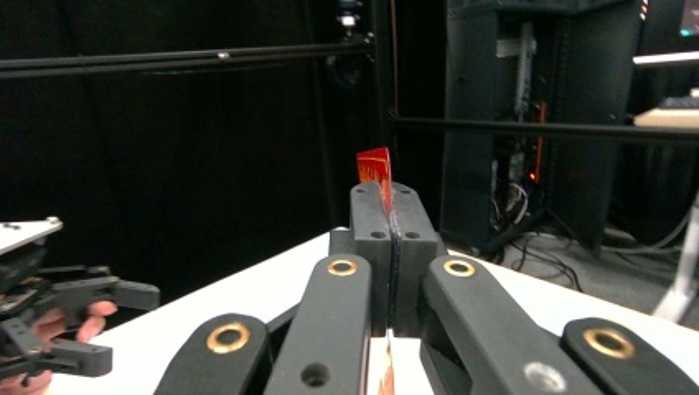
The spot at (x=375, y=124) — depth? Around 170.1 centimetres
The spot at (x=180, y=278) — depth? Around 121.0 centimetres
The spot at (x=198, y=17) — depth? Around 112.3 centimetres
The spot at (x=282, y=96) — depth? Around 137.0 centimetres
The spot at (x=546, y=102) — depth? Around 192.3 centimetres
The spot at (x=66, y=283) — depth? Around 31.4 centimetres
